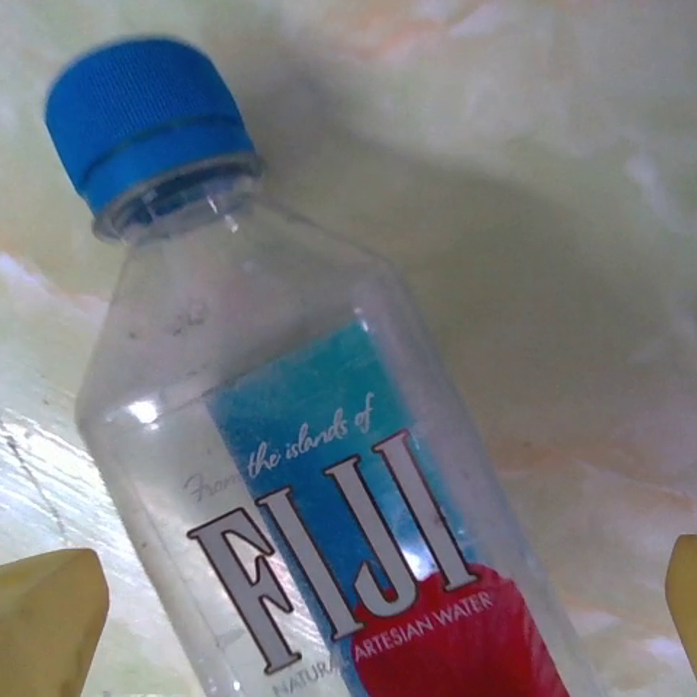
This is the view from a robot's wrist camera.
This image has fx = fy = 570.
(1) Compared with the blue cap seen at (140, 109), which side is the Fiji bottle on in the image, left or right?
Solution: right
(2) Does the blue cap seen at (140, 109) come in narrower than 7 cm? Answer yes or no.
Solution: Yes.
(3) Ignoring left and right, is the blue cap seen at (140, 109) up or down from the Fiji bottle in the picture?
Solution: up
